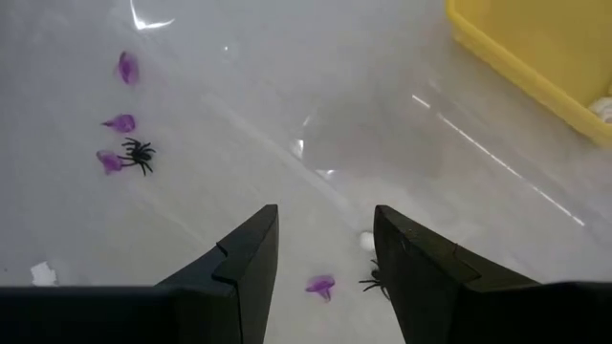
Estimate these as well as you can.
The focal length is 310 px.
Pick the one farther from the gripper's fingertips: the yellow basket near (542, 38) or the tiny purple trinket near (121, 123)?
the tiny purple trinket
The tiny black plastic spider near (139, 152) remains still. In the picture, must the yellow basket near (542, 38) travel down or up to get to it?
down
one word, left or right: which side of the tiny black plastic spider is the yellow basket near (542, 38) on in the picture?
right
Would going 4 inches forward leave the gripper's fingertips short of the tiny black plastic spider? True or false?
true
